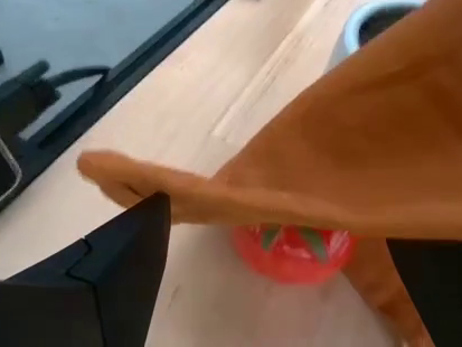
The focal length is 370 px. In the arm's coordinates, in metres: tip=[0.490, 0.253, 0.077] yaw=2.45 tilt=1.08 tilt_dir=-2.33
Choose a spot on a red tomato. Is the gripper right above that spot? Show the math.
Red tomato: pixel (289, 263)
Going straight down, the gripper lands at: (274, 209)
Offset right in the image ~ 0.014 m
Offset up in the image ~ 0.000 m
Image right, in the arm's axes = (cos(yaw), sin(yaw)) = (cos(2.45), sin(2.45)) = (-0.770, 0.638)
Image up, in the arm's axes = (-sin(yaw), cos(yaw)) = (-0.638, -0.770)
Move = offset right * image right + offset up * image up = 0.014 * (-0.770, 0.638) + 0.000 * (-0.638, -0.770) = (-0.011, 0.009) m
Goal = tip + move = (0.490, 0.253) + (-0.011, 0.009) = (0.479, 0.262) m
Distance to move = sqrt((-0.011)**2 + 0.009**2) = 0.014 m
Lined up (within 0.02 m)? 0.014 < 0.02, so yes
